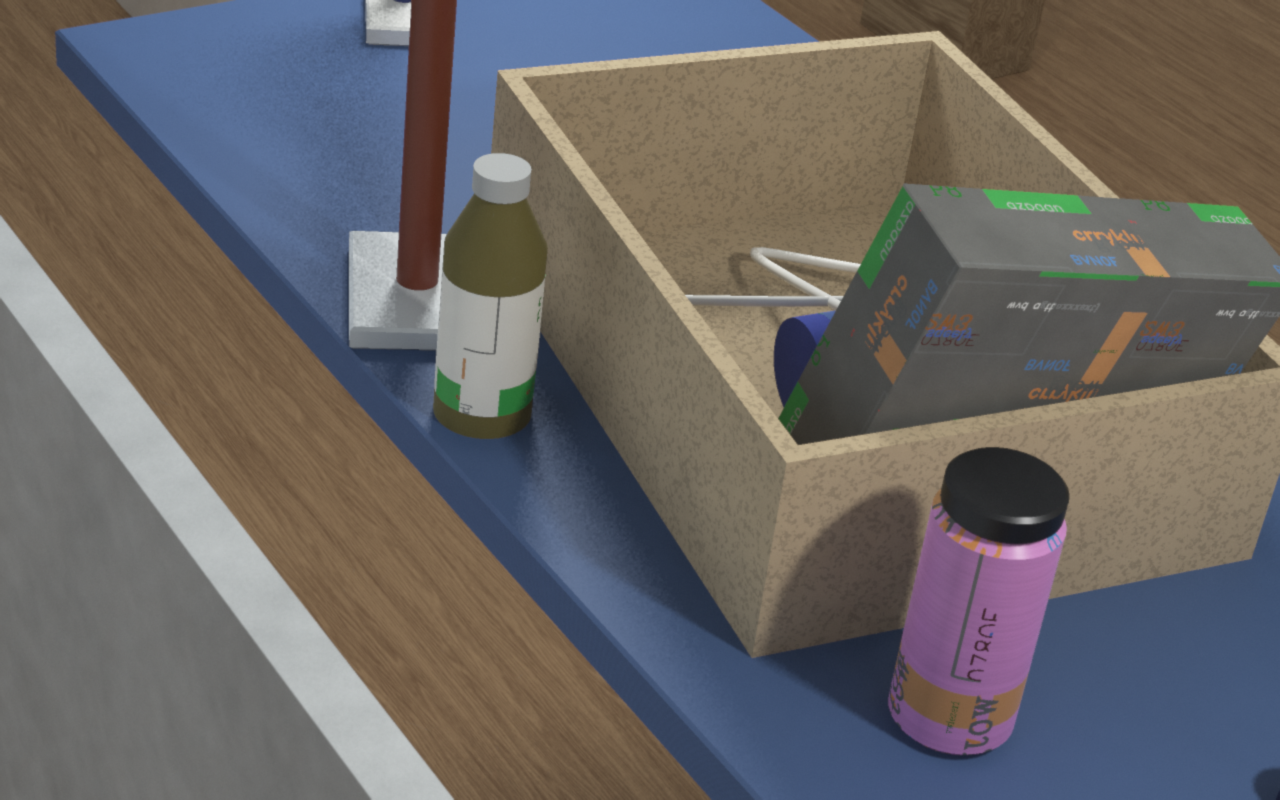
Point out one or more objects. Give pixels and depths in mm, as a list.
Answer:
- jar (978, 600): 1024 mm

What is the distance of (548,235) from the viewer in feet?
4.299

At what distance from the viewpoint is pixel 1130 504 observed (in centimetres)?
117.1

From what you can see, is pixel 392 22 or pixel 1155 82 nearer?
pixel 392 22

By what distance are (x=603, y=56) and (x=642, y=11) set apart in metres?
0.087

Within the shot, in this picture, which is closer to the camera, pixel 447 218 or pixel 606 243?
pixel 606 243

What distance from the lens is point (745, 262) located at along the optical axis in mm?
1429

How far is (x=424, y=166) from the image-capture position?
129.3cm

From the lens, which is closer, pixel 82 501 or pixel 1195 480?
pixel 82 501

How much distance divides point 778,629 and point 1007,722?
12.1 centimetres

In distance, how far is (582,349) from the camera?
128.5cm

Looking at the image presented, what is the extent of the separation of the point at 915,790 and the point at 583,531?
235 millimetres

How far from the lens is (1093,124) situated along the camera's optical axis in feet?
12.190

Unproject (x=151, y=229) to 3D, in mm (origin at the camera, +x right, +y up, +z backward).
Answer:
(-672, 235, -3144)

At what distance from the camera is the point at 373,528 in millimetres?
2658

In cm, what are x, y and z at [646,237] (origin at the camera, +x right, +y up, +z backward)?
(0.4, 10.2, -144.2)

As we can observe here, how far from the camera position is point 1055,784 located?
1074 mm

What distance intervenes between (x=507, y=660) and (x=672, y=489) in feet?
4.381
